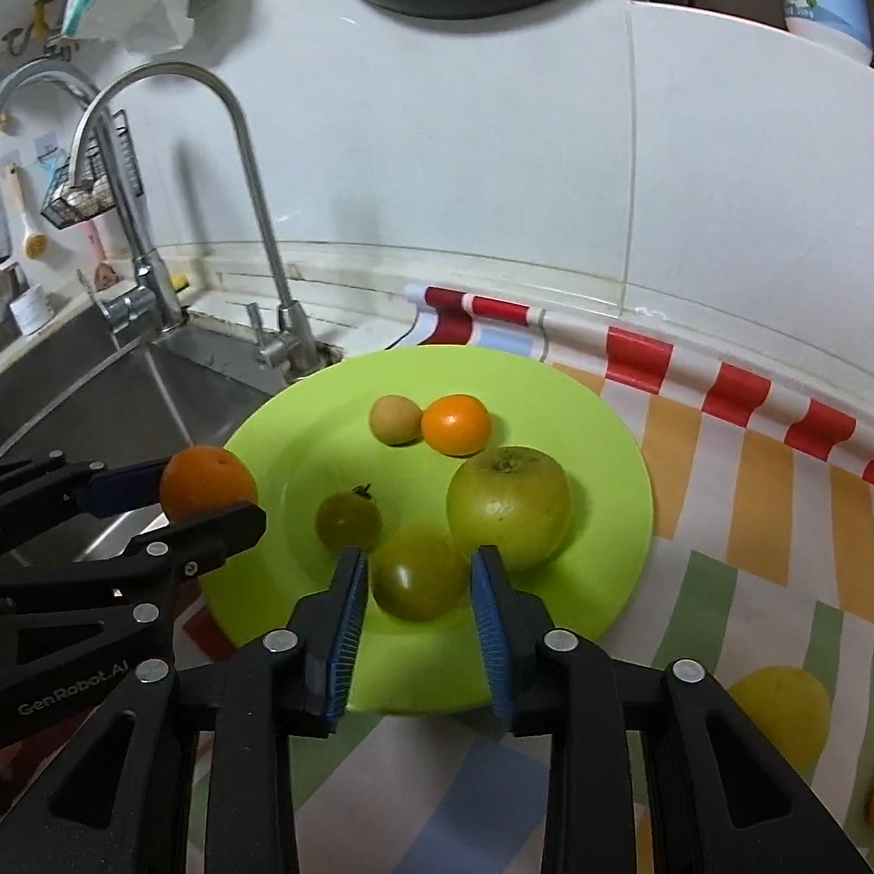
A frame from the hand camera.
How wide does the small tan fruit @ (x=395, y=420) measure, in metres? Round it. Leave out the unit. 0.03
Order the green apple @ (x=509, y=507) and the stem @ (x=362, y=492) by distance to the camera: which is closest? green apple
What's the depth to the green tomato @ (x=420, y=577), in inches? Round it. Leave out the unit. 4
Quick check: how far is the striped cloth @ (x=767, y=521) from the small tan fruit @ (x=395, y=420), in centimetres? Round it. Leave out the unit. 21
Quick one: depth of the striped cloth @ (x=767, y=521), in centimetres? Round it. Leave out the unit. 17
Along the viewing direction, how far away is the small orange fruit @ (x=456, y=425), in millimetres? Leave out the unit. 215
